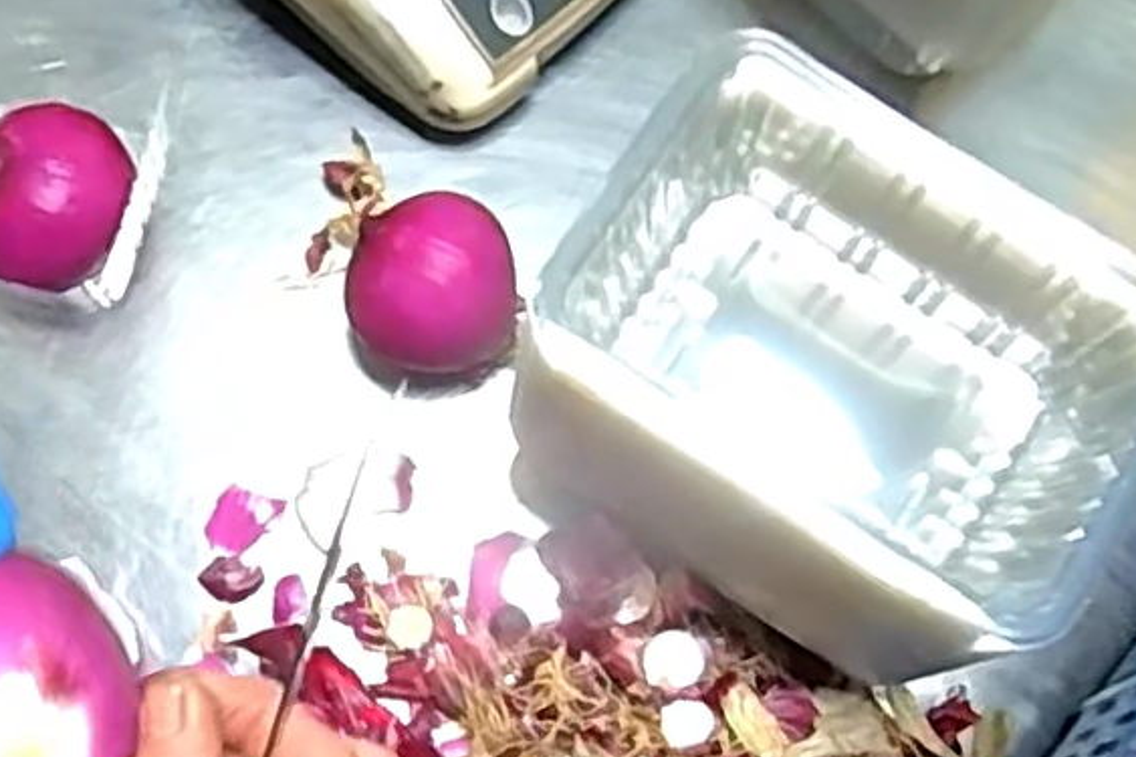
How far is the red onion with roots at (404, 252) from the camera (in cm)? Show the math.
Edge pixels: (367, 146), (368, 374)
Real size ~ 9.2 cm
Size in pixels = sqrt((368 - 367)**2 + (374 - 146)**2) = 228 px
Focal length ~ 1200 px
Depth = focal length * real size / size in pixels = 1200 * 9.2 / 228 = 48.4 cm
